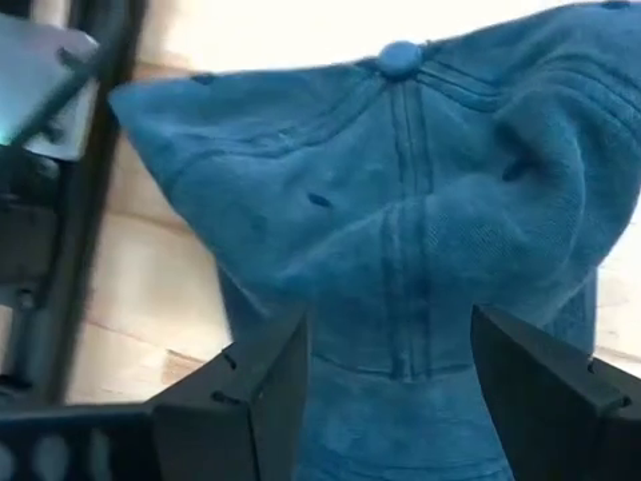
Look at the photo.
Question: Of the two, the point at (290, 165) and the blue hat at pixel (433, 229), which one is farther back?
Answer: The point at (290, 165).

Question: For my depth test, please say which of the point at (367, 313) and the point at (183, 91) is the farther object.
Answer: The point at (183, 91).

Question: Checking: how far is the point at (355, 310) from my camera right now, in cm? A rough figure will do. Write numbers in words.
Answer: Fourteen centimetres.

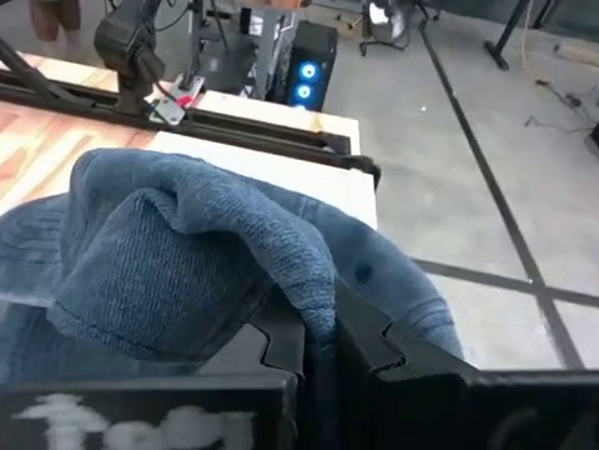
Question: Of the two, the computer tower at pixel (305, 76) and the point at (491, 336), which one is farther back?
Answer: The computer tower at pixel (305, 76).

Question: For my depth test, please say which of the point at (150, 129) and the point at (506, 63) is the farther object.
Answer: The point at (506, 63).

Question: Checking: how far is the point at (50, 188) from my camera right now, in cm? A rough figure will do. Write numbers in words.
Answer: Fifty-four centimetres.

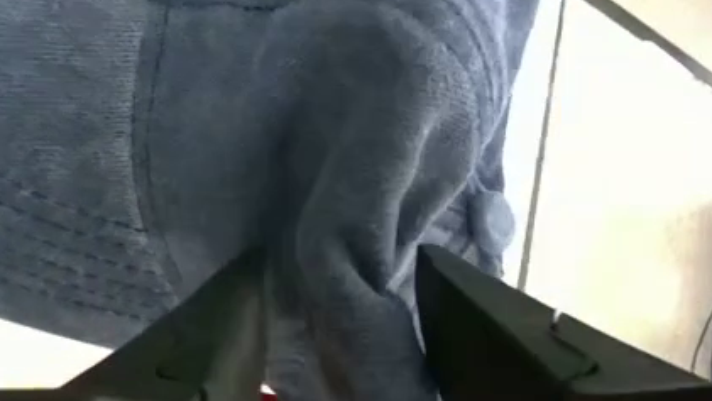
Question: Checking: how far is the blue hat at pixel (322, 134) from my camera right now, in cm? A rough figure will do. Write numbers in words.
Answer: Nine centimetres.

